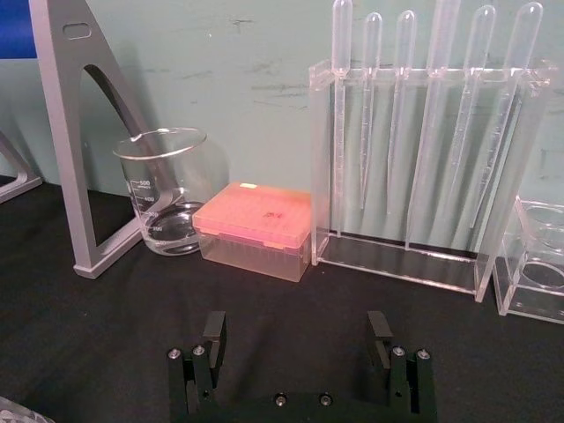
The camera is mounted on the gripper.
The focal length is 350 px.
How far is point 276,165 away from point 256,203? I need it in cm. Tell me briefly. roughly 5.5 cm
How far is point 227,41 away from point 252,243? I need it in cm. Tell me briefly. roughly 19.9 cm
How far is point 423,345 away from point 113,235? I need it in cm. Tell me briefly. roughly 33.3 cm
